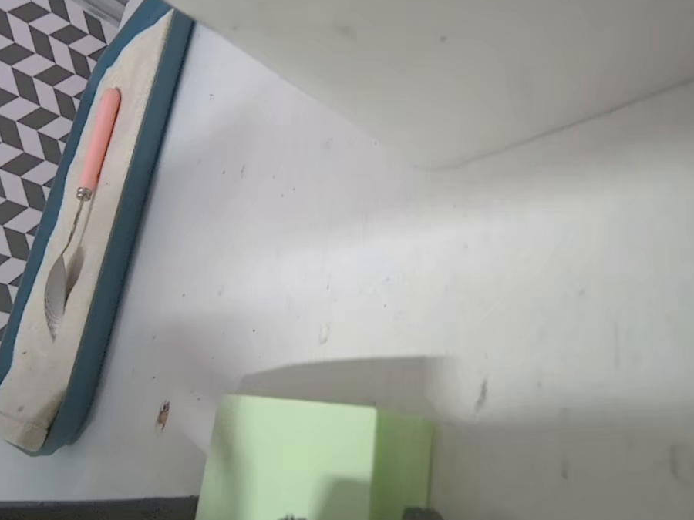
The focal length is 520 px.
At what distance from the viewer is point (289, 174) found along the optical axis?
0.167 m

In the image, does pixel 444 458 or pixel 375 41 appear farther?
pixel 444 458

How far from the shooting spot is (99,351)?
0.238m

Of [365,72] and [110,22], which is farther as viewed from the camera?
[110,22]

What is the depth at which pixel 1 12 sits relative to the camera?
21.54 inches

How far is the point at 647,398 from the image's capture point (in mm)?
83

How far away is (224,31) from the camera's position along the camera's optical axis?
0.084m

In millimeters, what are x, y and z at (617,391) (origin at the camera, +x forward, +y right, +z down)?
(86, 41, 19)

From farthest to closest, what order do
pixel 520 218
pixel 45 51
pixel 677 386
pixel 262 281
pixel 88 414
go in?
pixel 45 51
pixel 88 414
pixel 262 281
pixel 520 218
pixel 677 386

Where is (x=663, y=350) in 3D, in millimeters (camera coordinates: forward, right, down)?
(82, 46, 12)

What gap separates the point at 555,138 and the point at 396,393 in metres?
0.058

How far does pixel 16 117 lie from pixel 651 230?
65.8 cm

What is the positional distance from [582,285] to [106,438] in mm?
196

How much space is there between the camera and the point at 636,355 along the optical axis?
0.278 ft

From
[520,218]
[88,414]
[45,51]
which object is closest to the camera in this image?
[520,218]

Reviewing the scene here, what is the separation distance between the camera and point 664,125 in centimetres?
8.8

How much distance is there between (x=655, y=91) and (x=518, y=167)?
2.5 cm

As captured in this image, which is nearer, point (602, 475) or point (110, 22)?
point (602, 475)

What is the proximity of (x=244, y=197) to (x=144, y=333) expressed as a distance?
0.075 meters

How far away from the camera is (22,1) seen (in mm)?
562

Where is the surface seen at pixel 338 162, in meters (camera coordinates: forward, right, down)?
(0.150, -0.003, -0.027)

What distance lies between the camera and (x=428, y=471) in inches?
4.10
